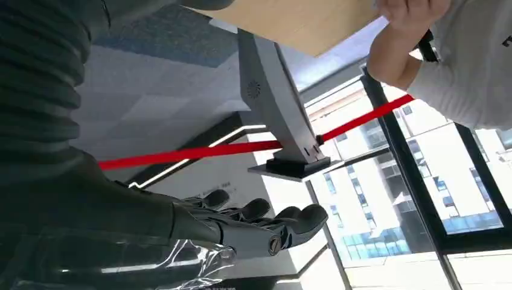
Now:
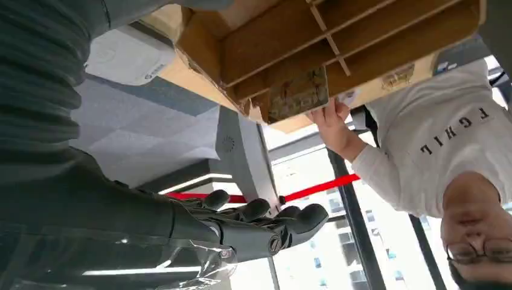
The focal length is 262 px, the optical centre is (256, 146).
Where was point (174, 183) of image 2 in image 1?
[211, 141]
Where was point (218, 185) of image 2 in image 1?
[253, 136]
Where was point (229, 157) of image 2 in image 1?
[257, 104]
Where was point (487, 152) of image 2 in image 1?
out of view
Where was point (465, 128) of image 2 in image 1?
out of view
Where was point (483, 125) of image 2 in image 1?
out of view
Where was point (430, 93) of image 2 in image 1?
out of view
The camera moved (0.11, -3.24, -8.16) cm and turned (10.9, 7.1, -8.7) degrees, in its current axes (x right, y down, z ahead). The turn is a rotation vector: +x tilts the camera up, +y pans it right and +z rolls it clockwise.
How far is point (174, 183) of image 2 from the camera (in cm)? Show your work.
Same point in image 1: (211, 141)
Lens distortion: small
Without the rotation = (211, 141) rotated by (-10.9, -7.1, 8.7) degrees = (173, 182)
Parallax in x = 173 - 174 = -1 px, too small to triangulate
Estimated depth ≈ 340.3 cm
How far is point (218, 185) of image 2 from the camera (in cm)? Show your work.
Same point in image 1: (253, 136)
Lens distortion: small
Without the rotation = (253, 136) rotated by (-10.9, -7.1, 8.7) degrees = (218, 183)
Parallax in y = 183 - 185 = -2 px, too small to triangulate
Estimated depth ≈ 333.1 cm
